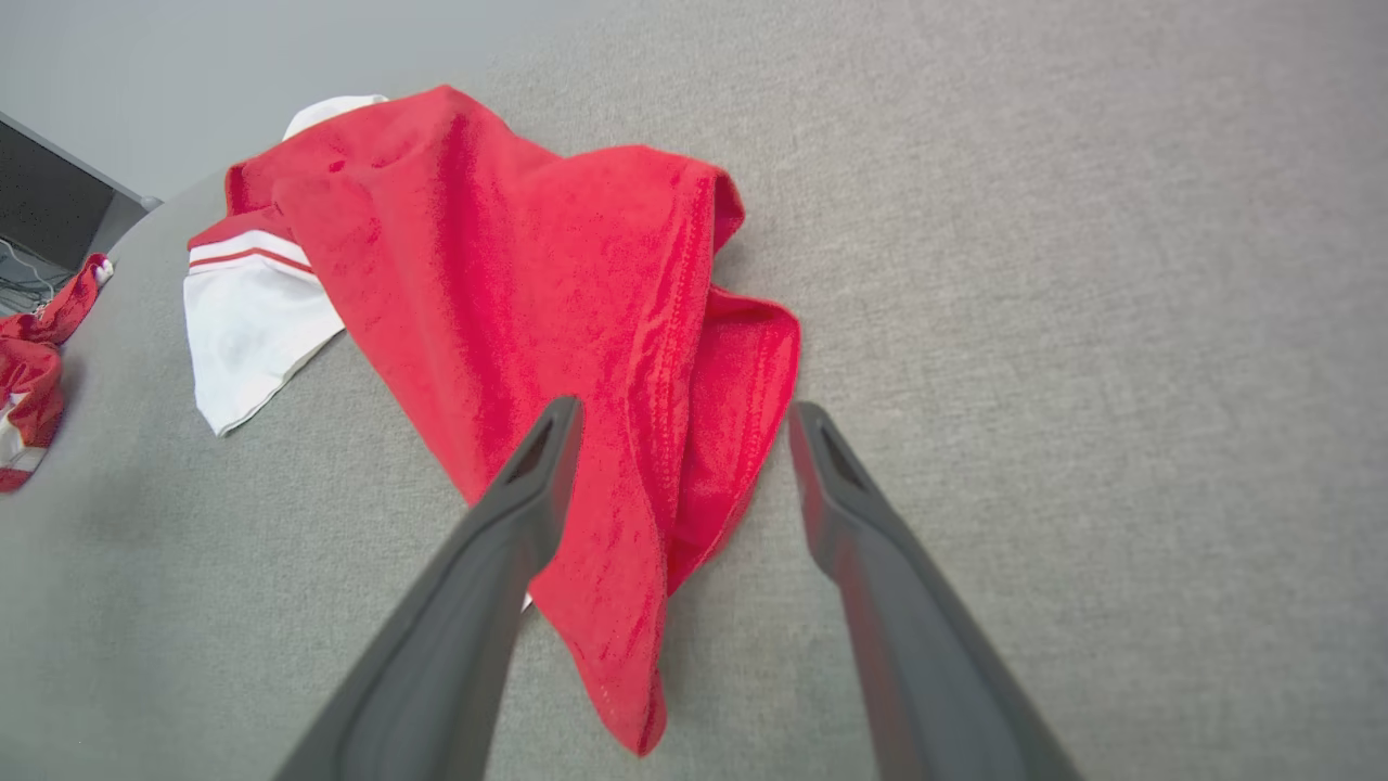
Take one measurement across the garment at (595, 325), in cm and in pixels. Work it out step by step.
Physical span ≈ 15.2 cm
Edge pixels: (439, 460), (739, 202)
Span in the image = √((739 − 439)² + (460 − 202)²) = 396 px
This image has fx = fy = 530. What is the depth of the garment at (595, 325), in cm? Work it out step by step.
Depth = focal length × physical span ÷ span in the image = 530 × 15.2 ÷ 396 = 20.3 cm
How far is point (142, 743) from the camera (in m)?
0.24
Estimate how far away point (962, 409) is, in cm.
16.6
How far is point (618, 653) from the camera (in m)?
0.17
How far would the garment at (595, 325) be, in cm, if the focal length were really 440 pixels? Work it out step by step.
Depth = focal length × physical span ÷ span in the image = 440 × 15.2 ÷ 396 = 16.9 cm
